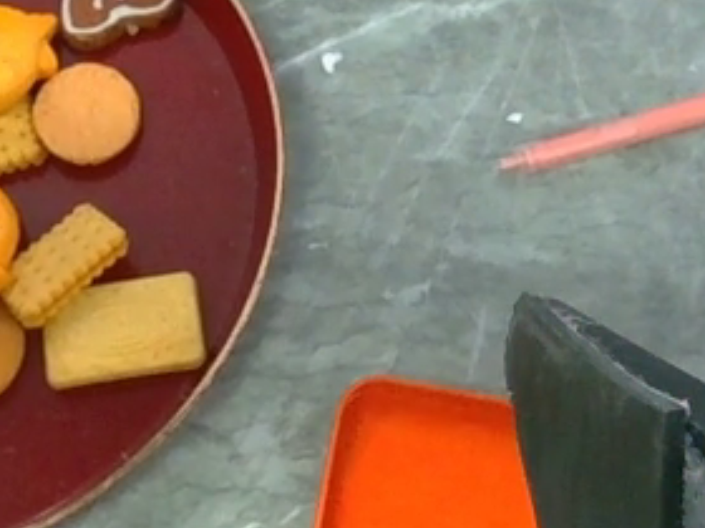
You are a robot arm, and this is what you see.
est. distance the spot at pixel <49, 66> to the spot at pixel <64, 94> (mm): 13
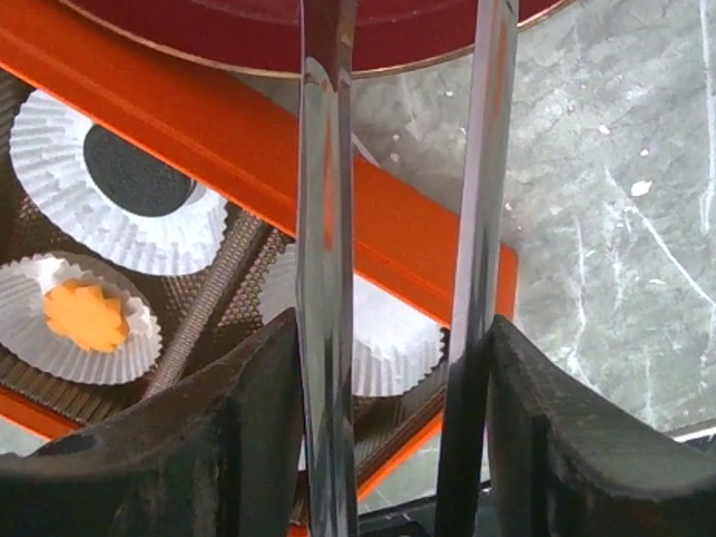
est. distance the small orange flower at <84, 315> to the dark round at <139, 172> (mm): 101
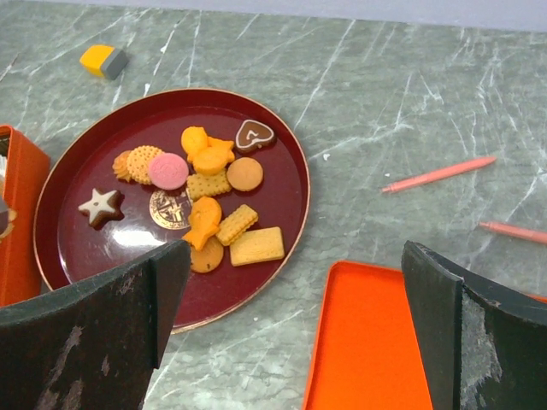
est. distance the flat orange tray at <367, 342> to the cookies at <204, 183> (mm): 245
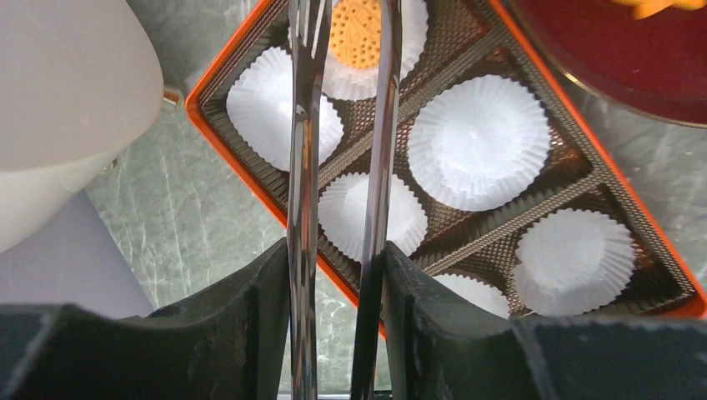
est. distance the spot at pixel <477, 242> to the spot at pixel <634, 111> (mm): 121
